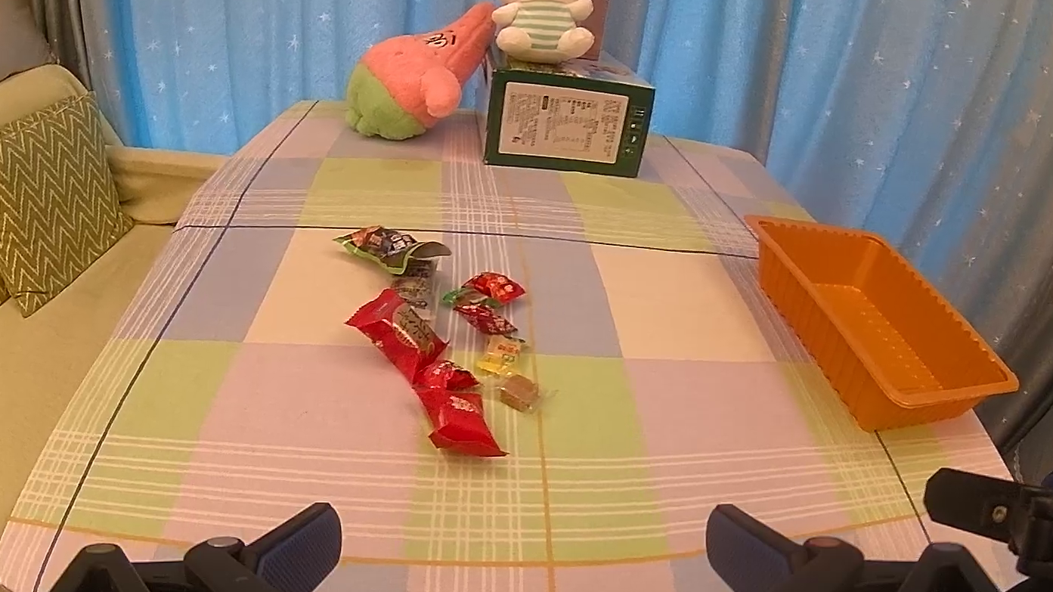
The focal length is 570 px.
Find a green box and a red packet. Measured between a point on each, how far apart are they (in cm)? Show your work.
Green box: pixel (583, 113), depth ≈ 64.1 cm
Red packet: pixel (386, 321), depth ≈ 37.3 cm
Difference in the image plane ≈ 32.7 cm
Depth difference = 64.1 - 37.3 = 26.8 cm
Straight-line distance = sqrt(difference in the image plane^2 + depth difference^2) = sqrt(32.7^2 + 26.8^2) = 42.3 cm
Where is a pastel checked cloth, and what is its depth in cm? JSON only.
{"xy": [230, 403], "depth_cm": 34.8}
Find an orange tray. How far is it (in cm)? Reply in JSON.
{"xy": [894, 348], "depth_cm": 51.0}
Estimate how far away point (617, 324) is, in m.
0.47
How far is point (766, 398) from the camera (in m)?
0.43
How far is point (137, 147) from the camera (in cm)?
116.1
